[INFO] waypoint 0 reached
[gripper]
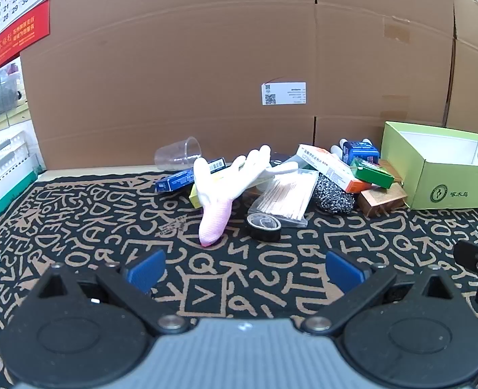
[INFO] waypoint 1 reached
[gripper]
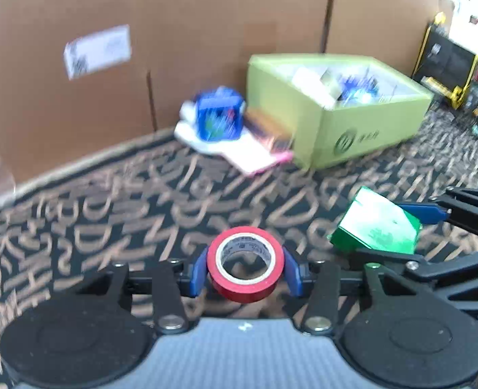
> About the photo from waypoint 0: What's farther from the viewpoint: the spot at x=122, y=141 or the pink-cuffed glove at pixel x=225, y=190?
The spot at x=122, y=141 is further away.
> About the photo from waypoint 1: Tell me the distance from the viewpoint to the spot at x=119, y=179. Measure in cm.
Estimated at 26.9 centimetres.
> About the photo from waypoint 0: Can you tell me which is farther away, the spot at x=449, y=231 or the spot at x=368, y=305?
It would be the spot at x=449, y=231.
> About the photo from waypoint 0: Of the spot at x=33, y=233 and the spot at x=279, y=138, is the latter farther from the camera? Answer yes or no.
Yes
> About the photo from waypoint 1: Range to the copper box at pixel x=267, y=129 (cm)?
Its depth is about 29.6 centimetres.
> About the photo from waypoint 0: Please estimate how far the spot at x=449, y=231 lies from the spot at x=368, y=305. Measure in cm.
That's roughly 34.7 centimetres.
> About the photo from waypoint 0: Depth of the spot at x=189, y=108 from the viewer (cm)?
It's roughly 44.8 centimetres from the lens.
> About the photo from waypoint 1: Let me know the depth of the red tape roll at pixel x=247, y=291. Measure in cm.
It's 12.1 centimetres away.
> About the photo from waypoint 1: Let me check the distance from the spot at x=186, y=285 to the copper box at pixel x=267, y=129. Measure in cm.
Around 23.4 centimetres, point to point.
